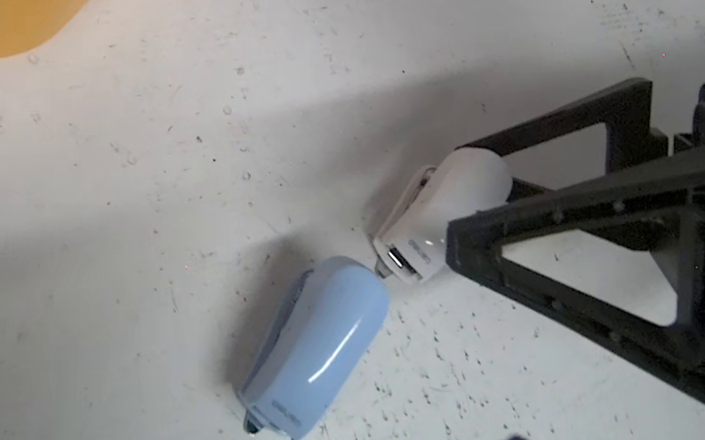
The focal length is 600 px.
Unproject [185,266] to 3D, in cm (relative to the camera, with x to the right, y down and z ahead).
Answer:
(-6.3, 1.6, 22.3)

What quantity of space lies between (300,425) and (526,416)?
12.3cm

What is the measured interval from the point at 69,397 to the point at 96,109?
10.0cm

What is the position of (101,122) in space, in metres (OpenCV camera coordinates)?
(-0.098, -0.035, 0.219)

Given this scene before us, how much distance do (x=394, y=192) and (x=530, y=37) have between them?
0.156 metres

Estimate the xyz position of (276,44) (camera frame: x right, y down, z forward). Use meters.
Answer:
(-0.036, -0.078, 0.280)

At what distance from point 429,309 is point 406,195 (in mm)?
47

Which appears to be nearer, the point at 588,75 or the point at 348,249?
the point at 348,249

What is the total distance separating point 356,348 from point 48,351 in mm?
102

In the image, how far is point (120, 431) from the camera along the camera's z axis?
0.194m

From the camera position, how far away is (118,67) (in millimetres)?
230

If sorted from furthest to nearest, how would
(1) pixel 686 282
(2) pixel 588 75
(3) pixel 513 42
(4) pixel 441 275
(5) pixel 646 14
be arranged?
(5) pixel 646 14 > (2) pixel 588 75 > (3) pixel 513 42 > (4) pixel 441 275 > (1) pixel 686 282

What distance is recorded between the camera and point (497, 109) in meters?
0.349

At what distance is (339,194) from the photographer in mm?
273

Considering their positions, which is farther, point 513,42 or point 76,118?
point 513,42

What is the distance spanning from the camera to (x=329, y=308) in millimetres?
210

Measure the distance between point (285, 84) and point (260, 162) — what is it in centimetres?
4.2

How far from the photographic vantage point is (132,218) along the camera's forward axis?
21.6 centimetres

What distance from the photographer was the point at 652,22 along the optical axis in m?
0.464

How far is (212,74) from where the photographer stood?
25.5 centimetres

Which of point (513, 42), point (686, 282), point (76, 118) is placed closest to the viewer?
point (686, 282)

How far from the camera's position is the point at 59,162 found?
20.5cm

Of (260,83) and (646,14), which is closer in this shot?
(260,83)
